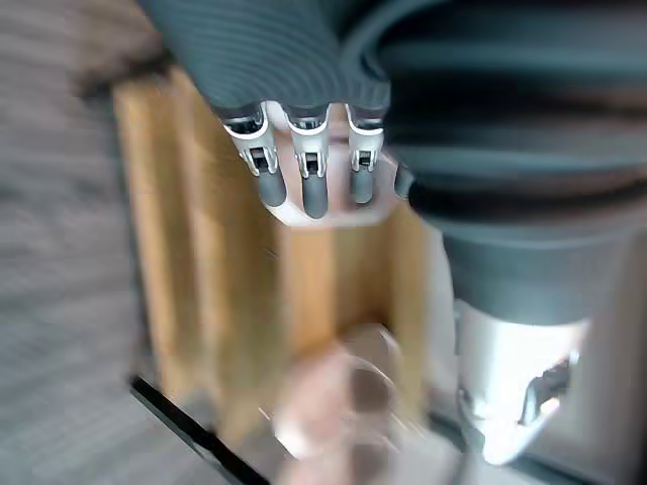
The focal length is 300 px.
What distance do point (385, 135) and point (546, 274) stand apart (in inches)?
1.61

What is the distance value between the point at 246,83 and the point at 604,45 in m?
0.058

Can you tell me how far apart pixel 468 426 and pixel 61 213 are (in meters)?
0.684

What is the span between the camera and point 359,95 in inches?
2.58

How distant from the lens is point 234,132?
4.20 inches

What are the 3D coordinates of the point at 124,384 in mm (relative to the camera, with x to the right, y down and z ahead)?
(-461, 296, 675)

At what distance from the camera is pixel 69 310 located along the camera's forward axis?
567 mm

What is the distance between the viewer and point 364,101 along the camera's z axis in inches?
2.72

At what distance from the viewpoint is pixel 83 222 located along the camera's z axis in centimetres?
56.1

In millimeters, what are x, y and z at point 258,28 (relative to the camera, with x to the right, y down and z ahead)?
(-12, -36, 49)

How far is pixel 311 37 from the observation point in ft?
0.158

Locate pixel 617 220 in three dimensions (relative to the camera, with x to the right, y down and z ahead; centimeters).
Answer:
(4.5, -0.5, 4.8)

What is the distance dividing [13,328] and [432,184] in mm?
724

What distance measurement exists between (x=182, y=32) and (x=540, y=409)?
120 millimetres

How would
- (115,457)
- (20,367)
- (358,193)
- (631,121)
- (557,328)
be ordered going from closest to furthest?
(631,121) < (557,328) < (358,193) < (20,367) < (115,457)

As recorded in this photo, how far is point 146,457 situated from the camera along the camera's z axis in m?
0.742

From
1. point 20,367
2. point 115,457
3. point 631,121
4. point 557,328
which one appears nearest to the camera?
point 631,121

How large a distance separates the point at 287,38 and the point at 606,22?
0.143 ft

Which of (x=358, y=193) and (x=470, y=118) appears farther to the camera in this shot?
(x=358, y=193)

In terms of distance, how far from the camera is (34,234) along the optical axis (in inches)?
19.94

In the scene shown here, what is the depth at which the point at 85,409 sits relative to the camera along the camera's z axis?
61.7 centimetres

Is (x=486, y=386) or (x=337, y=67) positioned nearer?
(x=337, y=67)

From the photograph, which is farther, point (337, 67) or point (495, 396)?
point (495, 396)
